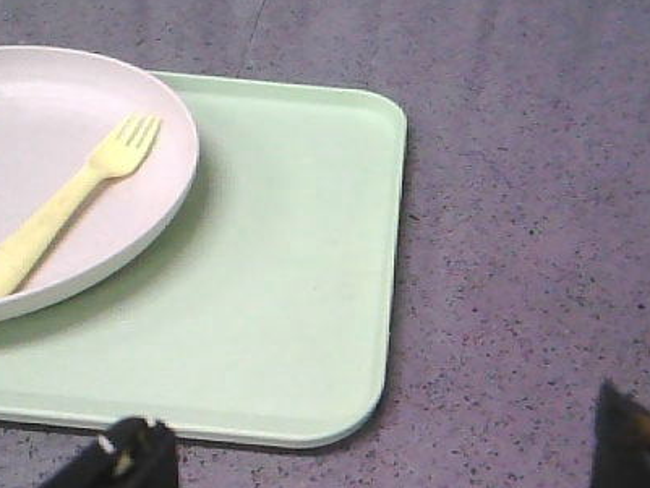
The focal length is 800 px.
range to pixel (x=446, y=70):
55 centimeters
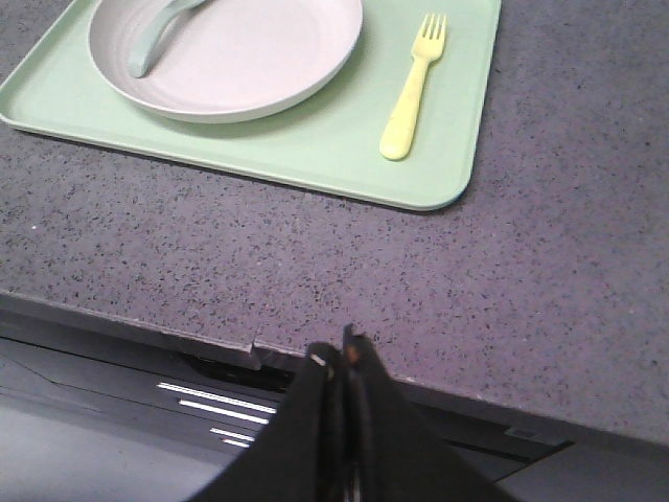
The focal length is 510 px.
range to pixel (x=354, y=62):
43 centimeters
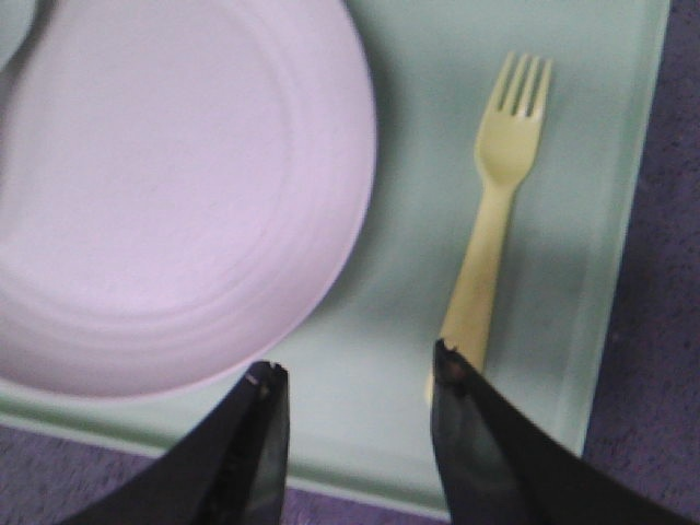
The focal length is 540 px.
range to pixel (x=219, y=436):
8 centimeters
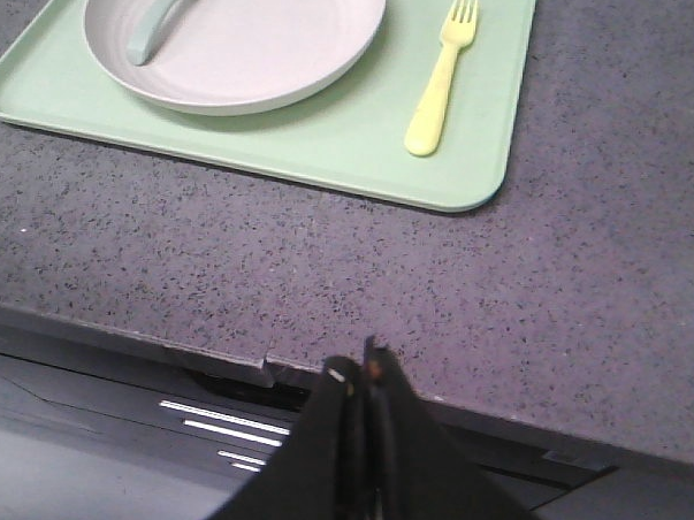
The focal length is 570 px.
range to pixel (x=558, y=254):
34 centimeters
